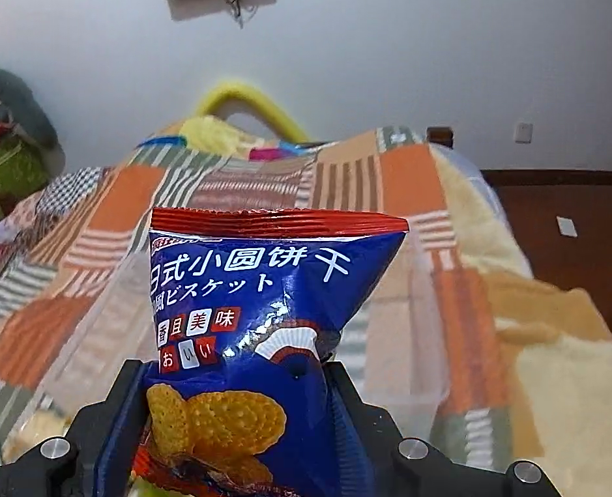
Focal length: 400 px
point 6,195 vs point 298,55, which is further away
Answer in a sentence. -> Between point 6,195 and point 298,55, the one lying at greater depth is point 298,55.
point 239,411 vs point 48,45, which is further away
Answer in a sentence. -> Between point 239,411 and point 48,45, the one lying at greater depth is point 48,45.
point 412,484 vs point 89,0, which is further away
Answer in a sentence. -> Between point 412,484 and point 89,0, the one lying at greater depth is point 89,0.
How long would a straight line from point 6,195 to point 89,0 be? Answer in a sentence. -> The distance from point 6,195 to point 89,0 is 87cm.
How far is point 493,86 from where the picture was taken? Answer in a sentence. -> Measured from the camera, point 493,86 is 146cm away.
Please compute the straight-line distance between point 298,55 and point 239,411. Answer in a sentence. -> The distance from point 298,55 to point 239,411 is 155cm.
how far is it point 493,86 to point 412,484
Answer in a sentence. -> A string stretched from point 493,86 to point 412,484 would measure 176cm.
